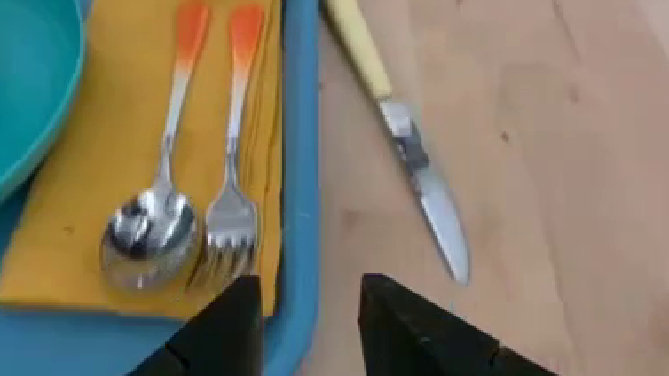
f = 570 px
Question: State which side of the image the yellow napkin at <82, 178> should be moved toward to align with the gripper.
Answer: Right.

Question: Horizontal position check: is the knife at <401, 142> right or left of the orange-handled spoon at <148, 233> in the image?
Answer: Right.

